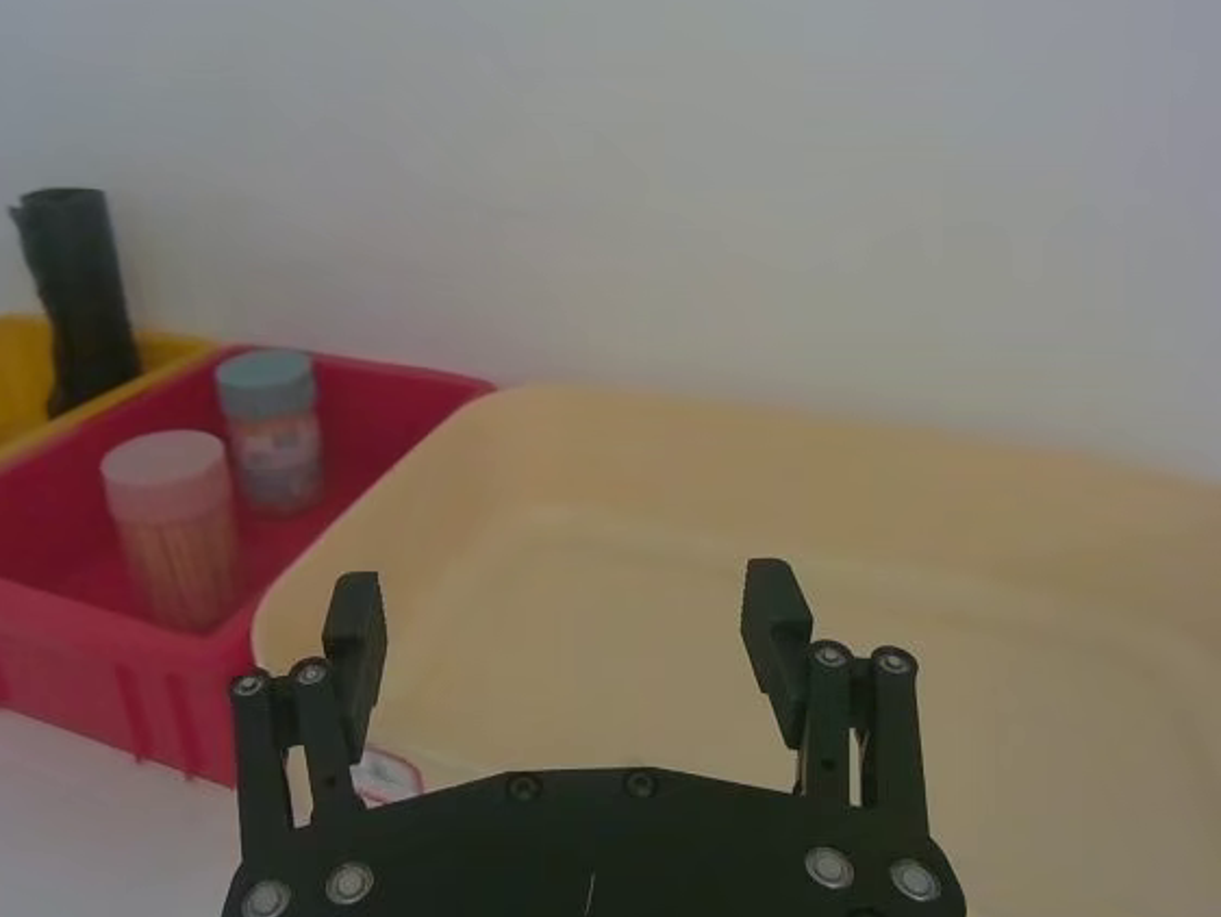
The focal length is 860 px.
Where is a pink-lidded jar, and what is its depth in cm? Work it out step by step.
Location: (166, 476)
Endpoints: (122, 541), (233, 522)
Span in pixels = sqrt((233 - 122)**2 + (541 - 522)**2) = 113 px
Physical span ~ 4.6 cm
Depth = focal length * physical span / span in pixels = 860 * 4.6 / 113 = 35.0 cm
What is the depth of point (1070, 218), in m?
0.35
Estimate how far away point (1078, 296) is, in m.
0.36
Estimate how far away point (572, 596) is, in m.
0.41
